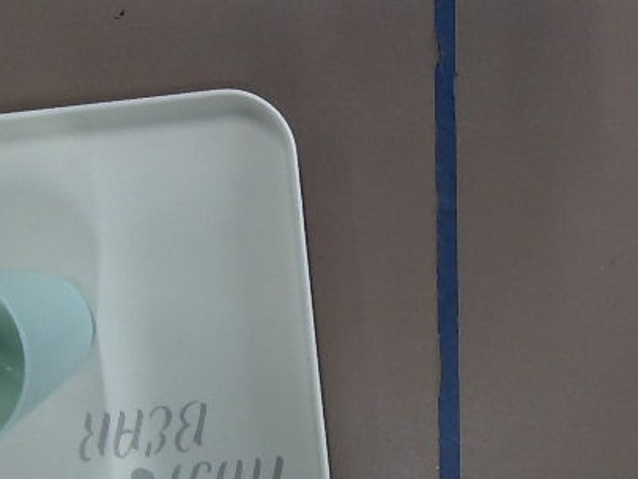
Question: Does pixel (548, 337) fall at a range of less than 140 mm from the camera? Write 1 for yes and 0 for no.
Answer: 0

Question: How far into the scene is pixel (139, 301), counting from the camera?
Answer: 366 mm.

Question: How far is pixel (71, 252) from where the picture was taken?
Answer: 368 mm.

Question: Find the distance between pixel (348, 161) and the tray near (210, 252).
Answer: 81 mm.

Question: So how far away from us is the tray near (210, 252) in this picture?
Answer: 360 mm.

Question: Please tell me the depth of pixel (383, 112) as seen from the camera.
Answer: 348 mm.

